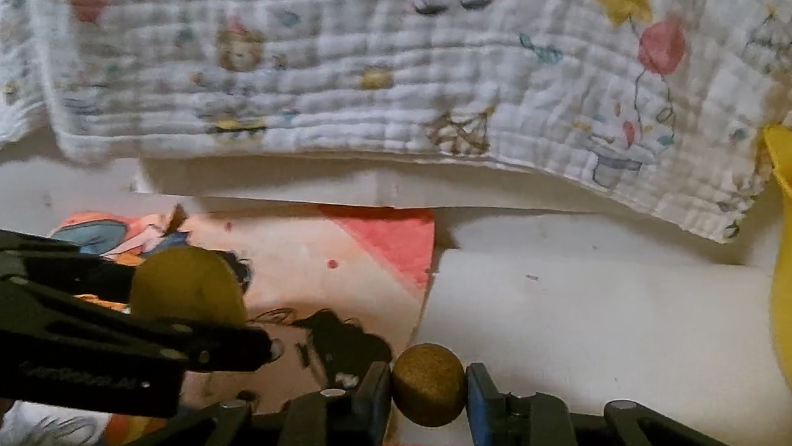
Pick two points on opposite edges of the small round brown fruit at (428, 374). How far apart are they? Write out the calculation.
Actual size ≈ 2.6 cm
Edge pixels: (428, 344), (428, 427)
Apparent size = 427 − 344 = 83 px
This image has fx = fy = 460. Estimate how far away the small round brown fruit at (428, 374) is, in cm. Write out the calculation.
Distance from the camera = focal length × actual size ÷ apparent size = 460 × 2.6 ÷ 83 = 14.4 cm
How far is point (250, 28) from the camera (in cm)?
20.5
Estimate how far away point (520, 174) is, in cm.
24.6
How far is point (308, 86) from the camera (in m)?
0.223
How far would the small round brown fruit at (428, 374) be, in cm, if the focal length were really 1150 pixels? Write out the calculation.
Distance from the camera = focal length × actual size ÷ apparent size = 1150 × 2.6 ÷ 83 = 36.0 cm
